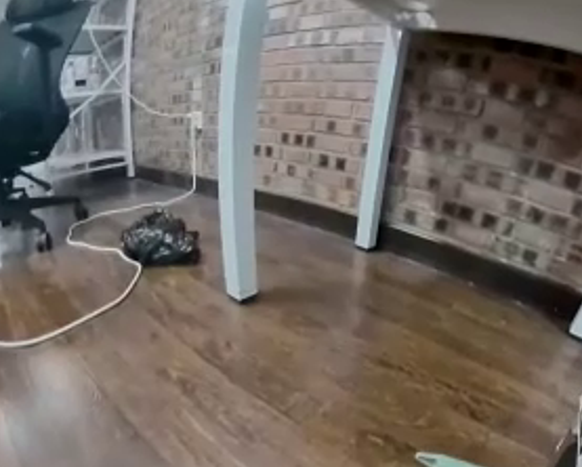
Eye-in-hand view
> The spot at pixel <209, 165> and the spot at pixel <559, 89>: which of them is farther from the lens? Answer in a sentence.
I think the spot at pixel <209, 165>.
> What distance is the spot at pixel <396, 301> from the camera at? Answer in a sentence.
Its depth is about 0.736 meters.
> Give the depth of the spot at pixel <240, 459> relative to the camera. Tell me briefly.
0.350 meters.
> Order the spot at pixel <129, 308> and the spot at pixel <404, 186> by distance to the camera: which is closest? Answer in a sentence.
The spot at pixel <129, 308> is the nearer one.
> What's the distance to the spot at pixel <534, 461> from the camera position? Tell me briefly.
Roughly 0.275 meters.
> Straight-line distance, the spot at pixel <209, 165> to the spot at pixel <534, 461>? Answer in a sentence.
The distance is about 1.794 meters.
